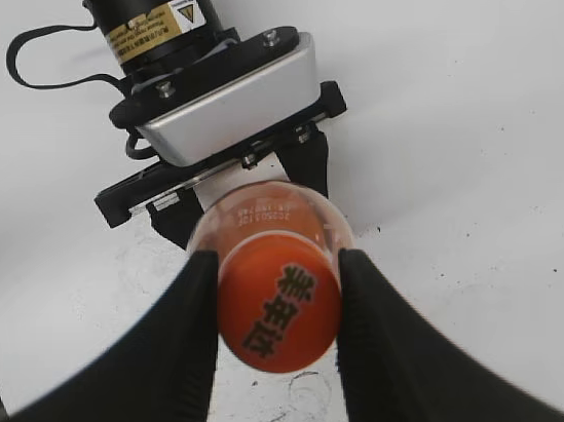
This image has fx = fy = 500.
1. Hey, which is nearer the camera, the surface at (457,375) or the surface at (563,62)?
surface at (457,375)
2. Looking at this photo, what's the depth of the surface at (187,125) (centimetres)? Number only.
18.7
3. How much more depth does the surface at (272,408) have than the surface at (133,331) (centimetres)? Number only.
27.3
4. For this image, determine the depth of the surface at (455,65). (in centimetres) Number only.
35.2
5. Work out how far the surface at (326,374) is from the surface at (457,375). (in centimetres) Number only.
30.3
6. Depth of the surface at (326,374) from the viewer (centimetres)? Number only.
36.1
